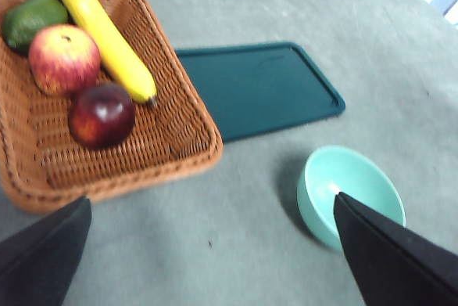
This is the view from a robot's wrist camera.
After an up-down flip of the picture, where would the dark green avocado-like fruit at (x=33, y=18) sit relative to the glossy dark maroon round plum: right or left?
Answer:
Left.
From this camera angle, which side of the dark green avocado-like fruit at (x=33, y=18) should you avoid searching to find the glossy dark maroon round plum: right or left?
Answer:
Left.
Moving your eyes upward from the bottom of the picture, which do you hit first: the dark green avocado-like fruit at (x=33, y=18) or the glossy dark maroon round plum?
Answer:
The glossy dark maroon round plum.
